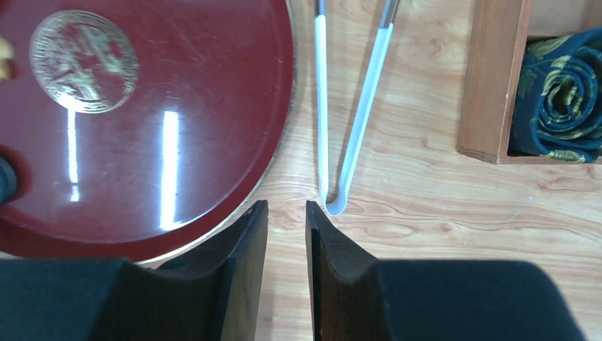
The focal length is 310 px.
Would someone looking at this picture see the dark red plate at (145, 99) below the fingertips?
No
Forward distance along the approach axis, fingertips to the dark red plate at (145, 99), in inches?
4.1
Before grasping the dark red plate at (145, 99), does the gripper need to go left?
Yes
